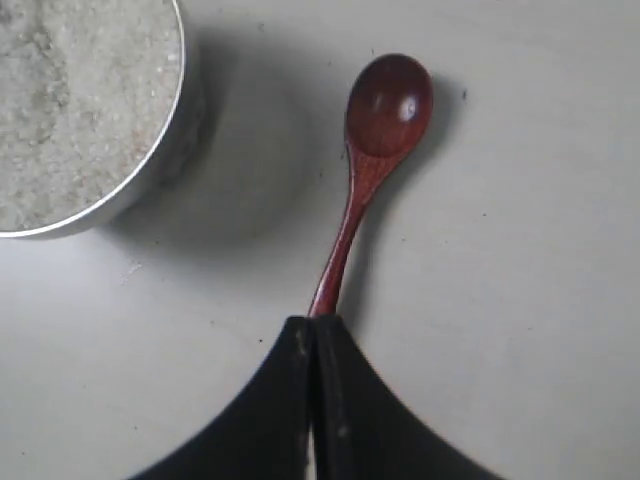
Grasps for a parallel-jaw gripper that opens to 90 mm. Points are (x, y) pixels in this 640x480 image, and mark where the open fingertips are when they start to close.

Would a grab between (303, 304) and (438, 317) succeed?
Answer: No

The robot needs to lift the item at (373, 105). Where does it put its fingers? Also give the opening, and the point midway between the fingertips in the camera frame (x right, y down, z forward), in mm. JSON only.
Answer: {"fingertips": [[320, 107], [415, 190]], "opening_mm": 65, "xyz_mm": [24, -36, 245]}

